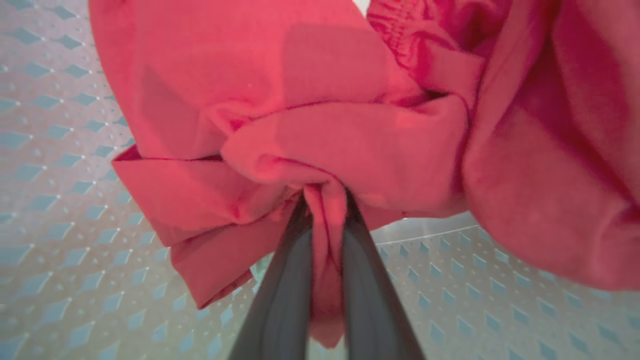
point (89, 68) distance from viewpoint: 9.9 centimetres.
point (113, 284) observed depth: 10.0 centimetres.
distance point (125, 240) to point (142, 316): 3.5 centimetres.
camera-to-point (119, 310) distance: 9.8 centimetres.
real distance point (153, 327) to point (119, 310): 1.7 centimetres.
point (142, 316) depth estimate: 10.4 centimetres.
